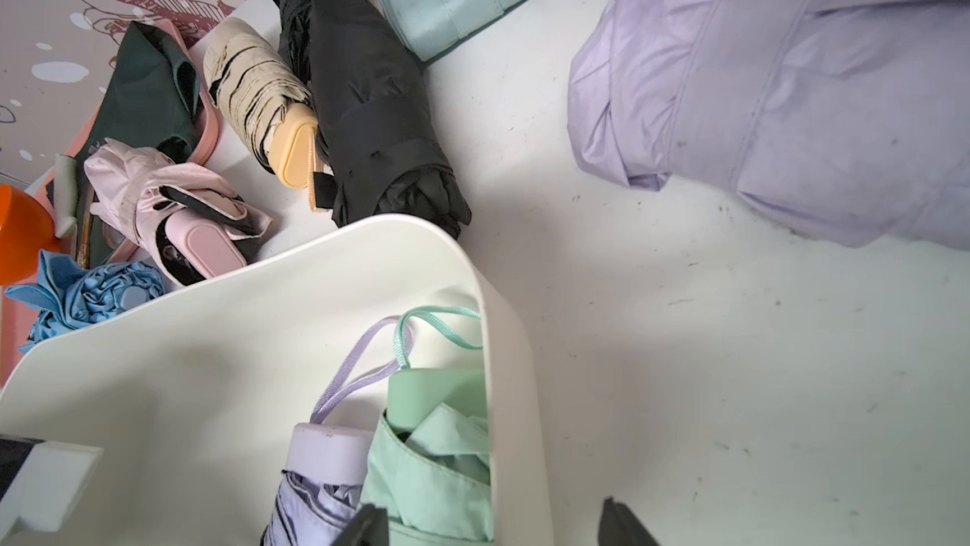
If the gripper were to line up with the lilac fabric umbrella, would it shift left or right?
Right.
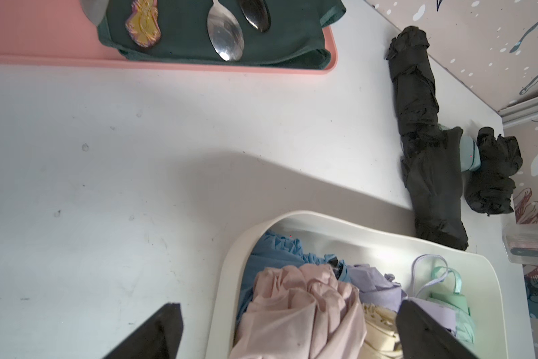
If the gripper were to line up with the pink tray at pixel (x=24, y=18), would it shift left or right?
Left.
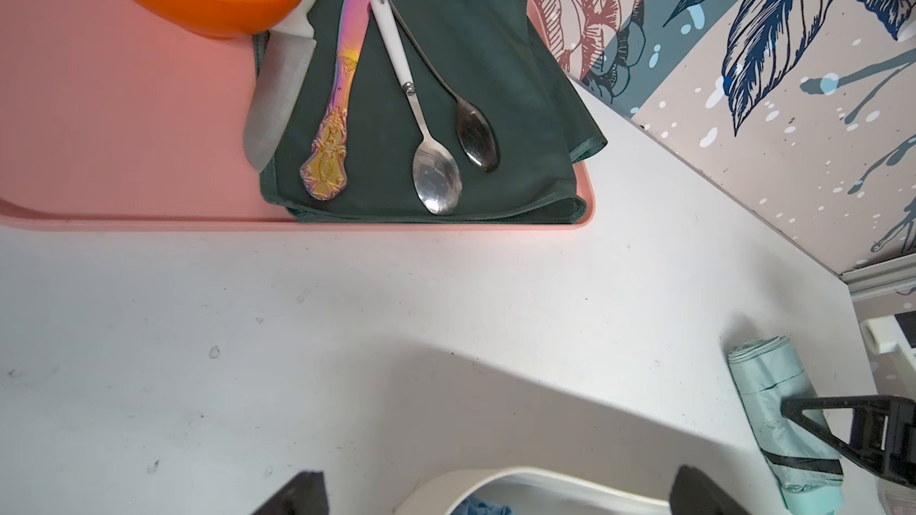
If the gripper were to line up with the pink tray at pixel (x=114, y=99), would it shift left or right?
Left.
